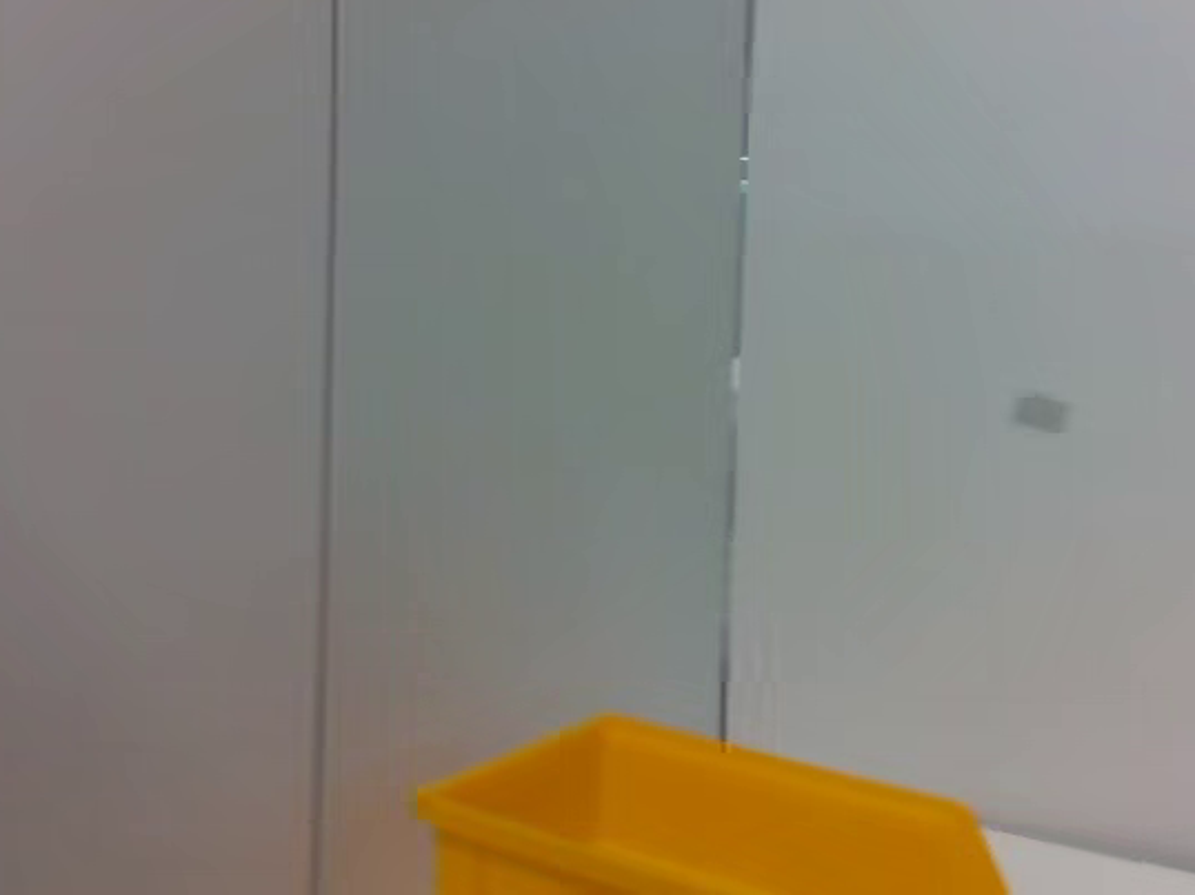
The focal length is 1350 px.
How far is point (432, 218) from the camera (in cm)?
63.8
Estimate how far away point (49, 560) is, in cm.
47.6
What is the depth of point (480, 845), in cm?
53.8
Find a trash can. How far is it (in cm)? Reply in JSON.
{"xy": [707, 818], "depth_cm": 62.3}
